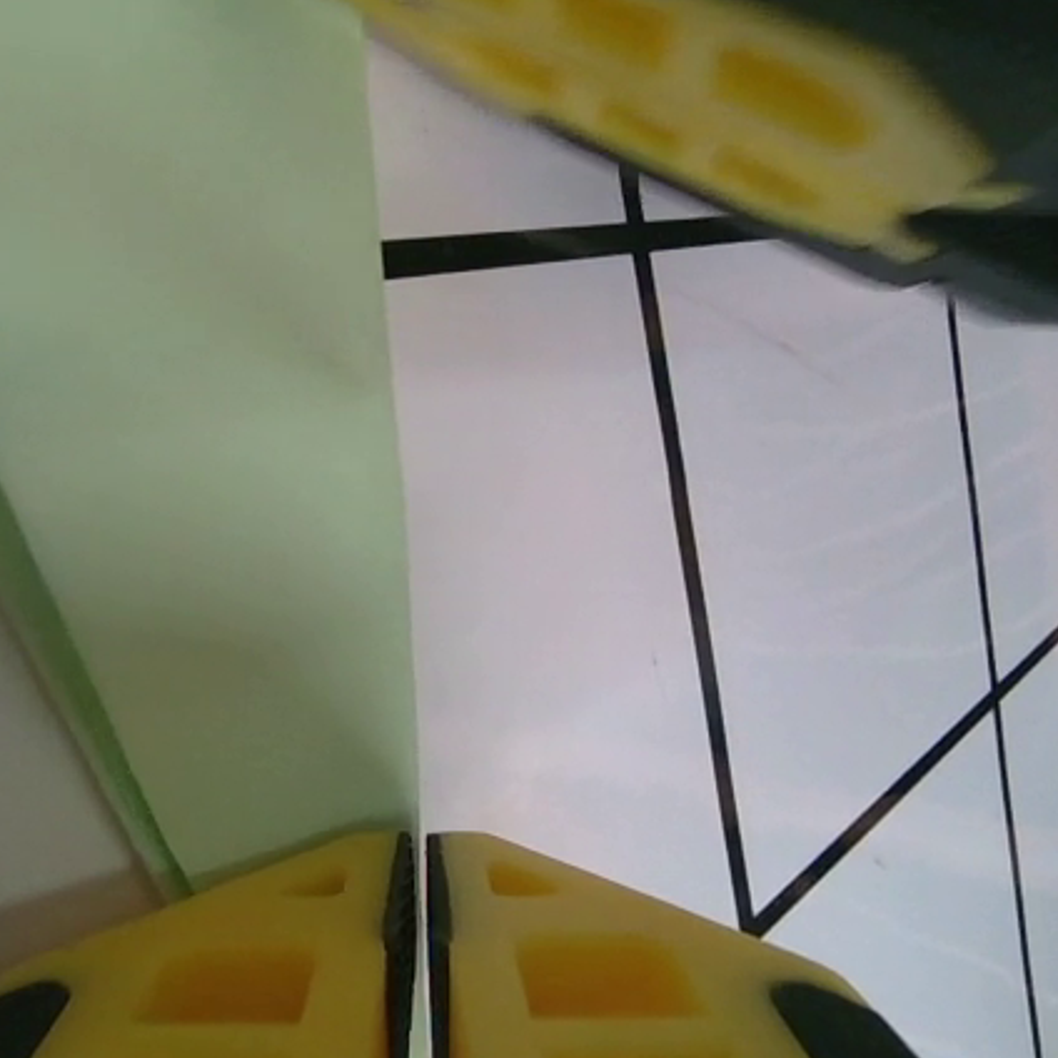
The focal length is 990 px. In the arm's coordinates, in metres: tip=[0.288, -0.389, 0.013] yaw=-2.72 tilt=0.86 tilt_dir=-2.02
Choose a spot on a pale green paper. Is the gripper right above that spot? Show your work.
Pale green paper: at (101, 113)
Spot straight below the gripper: (374, 861)
Offset right in the picture ≈ -0.030 m
Offset up in the picture ≈ 0.067 m
Picture right, in the arm's axes = (cos(yaw), sin(yaw)) = (cos(-2.72), sin(-2.72)) = (-0.912, -0.409)
Picture up, in the arm's axes = (-sin(yaw), cos(yaw)) = (0.409, -0.912)
Move = offset right · picture right + offset up · picture up = -0.030 · (-0.912, -0.409) + 0.067 · (0.409, -0.912) = (0.055, -0.049) m
Target = tip + move = (0.288, -0.389) + (0.055, -0.049) = (0.343, -0.438) m
Distance to move = √(0.055² + (-0.049)²) = 0.074 m
Lined up (within 0.02 m)? 0.074 ≥ 0.02, so no
